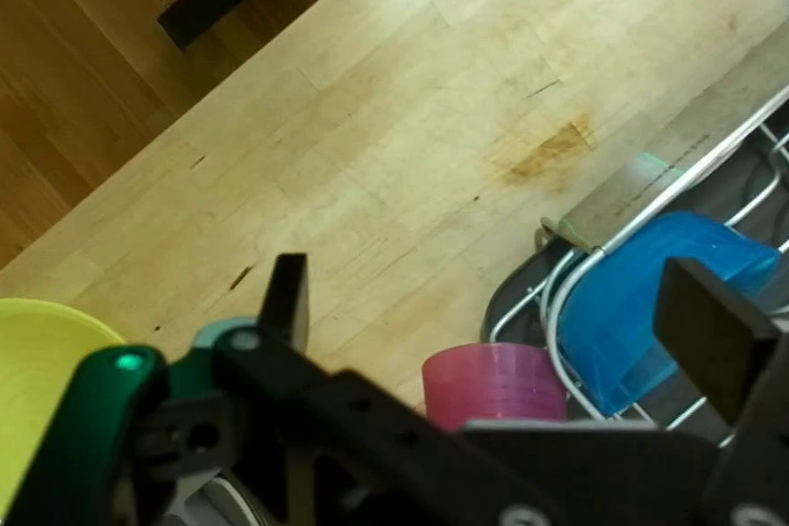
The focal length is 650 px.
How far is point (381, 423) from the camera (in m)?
0.087
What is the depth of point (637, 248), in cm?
31.5
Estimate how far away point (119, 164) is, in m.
1.358
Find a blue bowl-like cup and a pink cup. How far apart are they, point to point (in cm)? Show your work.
Blue bowl-like cup: pixel (615, 354), depth ≈ 30.5 cm
Pink cup: pixel (489, 380), depth ≈ 31.8 cm
Gap in the image plane ≈ 5.8 cm
Depth gap = 31.8 - 30.5 = 1.3 cm
Distance = sqrt(gap in the image plane^2 + depth gap^2) = sqrt(5.8^2 + 1.3^2) = 5.9 cm
